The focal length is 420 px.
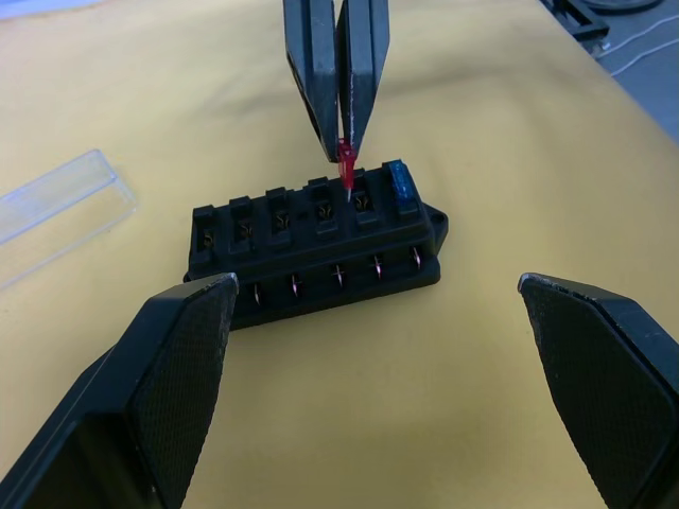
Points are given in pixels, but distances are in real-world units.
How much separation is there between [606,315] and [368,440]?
84mm

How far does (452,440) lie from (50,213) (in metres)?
0.222

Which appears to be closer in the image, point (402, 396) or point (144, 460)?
point (144, 460)

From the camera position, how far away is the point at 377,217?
0.146 metres

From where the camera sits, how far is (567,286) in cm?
8.5

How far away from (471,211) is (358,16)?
0.091 metres

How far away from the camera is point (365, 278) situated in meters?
0.156

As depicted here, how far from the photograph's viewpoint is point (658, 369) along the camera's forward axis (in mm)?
60

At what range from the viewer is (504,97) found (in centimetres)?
22.4

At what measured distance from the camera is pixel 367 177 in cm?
15.8

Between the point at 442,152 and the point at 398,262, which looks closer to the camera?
the point at 398,262

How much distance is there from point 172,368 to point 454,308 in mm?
111

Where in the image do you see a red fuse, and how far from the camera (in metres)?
[346,171], 0.149 metres

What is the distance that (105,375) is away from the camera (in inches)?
2.37

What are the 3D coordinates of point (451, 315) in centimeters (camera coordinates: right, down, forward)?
(4.0, 2.3, 15.1)

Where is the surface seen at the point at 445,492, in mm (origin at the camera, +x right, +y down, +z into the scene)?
(30, 68, 117)

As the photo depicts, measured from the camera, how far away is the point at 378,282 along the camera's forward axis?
0.156 m

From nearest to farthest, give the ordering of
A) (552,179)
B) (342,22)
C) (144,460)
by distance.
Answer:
(144,460) → (342,22) → (552,179)
